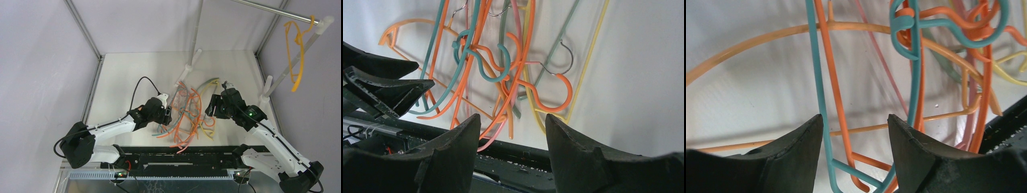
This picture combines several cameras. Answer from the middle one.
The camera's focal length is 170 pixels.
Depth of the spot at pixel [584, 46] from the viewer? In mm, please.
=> Its depth is about 268 millimetres.
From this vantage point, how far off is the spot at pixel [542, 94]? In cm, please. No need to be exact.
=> That's 31 centimetres.
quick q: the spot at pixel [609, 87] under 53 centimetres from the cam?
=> yep
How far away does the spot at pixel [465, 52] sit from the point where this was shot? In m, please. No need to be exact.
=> Maybe 0.28 metres.
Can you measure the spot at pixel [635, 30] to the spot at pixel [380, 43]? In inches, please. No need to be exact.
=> That's roughly 21 inches.
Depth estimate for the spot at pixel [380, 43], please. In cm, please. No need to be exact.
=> Maybe 43 centimetres.
